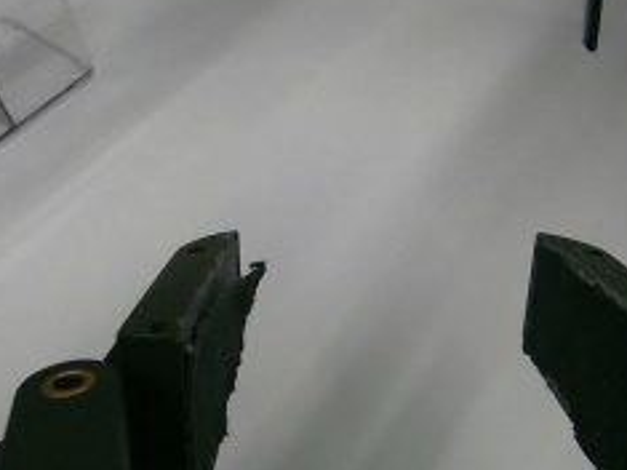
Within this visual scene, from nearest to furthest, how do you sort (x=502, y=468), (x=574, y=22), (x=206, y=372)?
(x=206, y=372), (x=502, y=468), (x=574, y=22)

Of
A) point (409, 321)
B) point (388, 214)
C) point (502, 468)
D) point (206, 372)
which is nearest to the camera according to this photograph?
point (206, 372)

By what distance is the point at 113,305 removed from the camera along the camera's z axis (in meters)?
0.191

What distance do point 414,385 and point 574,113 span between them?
14.5 cm

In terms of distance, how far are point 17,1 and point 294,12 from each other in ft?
0.397

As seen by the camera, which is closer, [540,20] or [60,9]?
[60,9]

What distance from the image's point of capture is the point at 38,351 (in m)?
0.182

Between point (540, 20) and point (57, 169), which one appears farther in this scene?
point (540, 20)

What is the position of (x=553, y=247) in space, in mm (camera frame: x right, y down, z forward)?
(38, 2, 91)

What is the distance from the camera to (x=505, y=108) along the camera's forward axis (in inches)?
9.73

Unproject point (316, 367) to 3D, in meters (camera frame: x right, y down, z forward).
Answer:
(0.001, 0.042, 0.183)

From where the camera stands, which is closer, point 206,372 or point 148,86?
point 206,372

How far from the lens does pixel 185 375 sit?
7.0cm

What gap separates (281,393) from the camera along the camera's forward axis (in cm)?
17.8

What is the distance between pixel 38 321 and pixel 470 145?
17.1 centimetres

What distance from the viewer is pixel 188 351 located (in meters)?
0.070

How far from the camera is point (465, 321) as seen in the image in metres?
0.193

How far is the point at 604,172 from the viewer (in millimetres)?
230

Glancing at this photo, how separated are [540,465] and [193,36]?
22.0cm

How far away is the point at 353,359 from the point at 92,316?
0.280ft

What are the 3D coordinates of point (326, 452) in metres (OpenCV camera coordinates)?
(0.004, 0.064, 0.169)

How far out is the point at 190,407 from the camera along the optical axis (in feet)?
0.234
